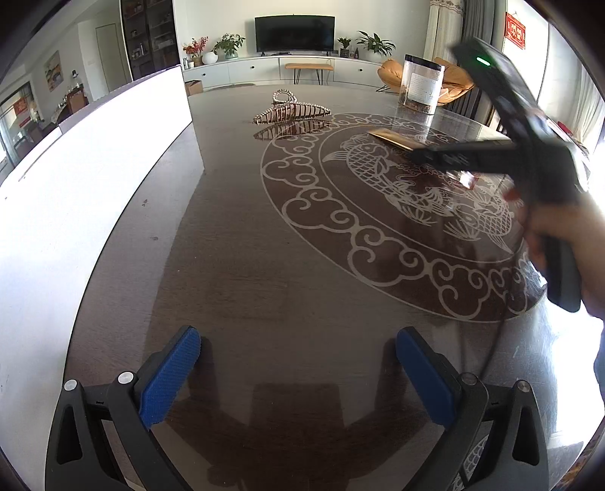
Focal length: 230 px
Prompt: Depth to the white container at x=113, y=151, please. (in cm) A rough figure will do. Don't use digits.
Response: fifteen centimetres

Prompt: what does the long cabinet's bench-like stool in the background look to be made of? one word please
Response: wood

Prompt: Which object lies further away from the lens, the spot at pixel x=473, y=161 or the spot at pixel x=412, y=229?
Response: the spot at pixel x=412, y=229

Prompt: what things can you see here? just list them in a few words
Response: table, hair clip, clear jar, handheld device, tv, plants, chair, curtains

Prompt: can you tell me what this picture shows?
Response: a gripper with blue pads is over a shiny dark table with a fish design, while a hand holds a black device on the right and a living room with a tv and plants is in the background.

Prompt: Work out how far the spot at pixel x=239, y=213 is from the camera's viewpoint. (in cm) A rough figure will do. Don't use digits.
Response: eighteen centimetres

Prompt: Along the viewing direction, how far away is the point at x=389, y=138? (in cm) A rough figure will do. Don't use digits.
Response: twenty-six centimetres

